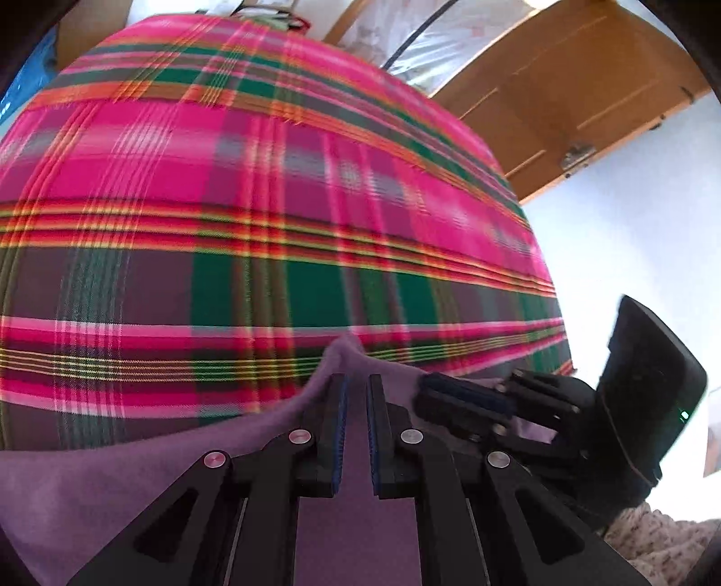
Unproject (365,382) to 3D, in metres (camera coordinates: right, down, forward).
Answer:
(0.003, 0.034, 0.129)

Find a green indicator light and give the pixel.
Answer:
(685, 415)

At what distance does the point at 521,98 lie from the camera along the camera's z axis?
32.82 inches

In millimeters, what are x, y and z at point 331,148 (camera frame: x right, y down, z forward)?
(-22, -126, 191)

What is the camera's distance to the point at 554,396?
14.1 cm

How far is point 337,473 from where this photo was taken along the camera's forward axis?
6.7 cm

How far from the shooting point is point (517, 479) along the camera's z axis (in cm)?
5.4

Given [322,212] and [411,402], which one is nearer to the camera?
[411,402]

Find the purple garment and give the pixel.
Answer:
(90, 487)

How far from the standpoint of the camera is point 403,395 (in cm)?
14.0

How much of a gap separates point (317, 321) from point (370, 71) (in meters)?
0.432

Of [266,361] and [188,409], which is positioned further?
[266,361]

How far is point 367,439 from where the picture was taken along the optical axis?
0.407 feet

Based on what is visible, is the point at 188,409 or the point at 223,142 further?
the point at 223,142

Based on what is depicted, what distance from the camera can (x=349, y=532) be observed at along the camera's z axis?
0.103m

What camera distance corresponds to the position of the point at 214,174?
129mm

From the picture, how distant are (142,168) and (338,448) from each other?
0.546ft

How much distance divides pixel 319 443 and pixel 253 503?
0.097ft

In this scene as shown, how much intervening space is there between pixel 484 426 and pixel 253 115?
0.250 meters
